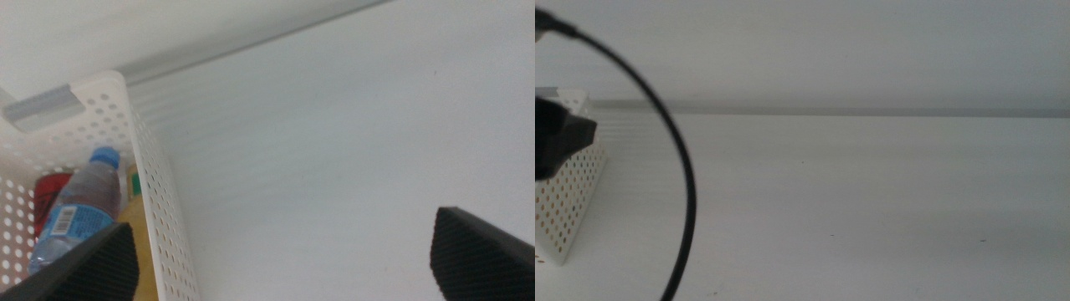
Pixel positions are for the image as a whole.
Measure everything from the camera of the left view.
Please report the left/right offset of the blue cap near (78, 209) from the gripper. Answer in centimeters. left: 18.6 cm
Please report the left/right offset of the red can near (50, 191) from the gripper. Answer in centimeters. left: 25.7 cm
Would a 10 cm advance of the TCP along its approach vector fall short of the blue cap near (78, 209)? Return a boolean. true
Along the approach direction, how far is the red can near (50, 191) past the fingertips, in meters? 0.300 m
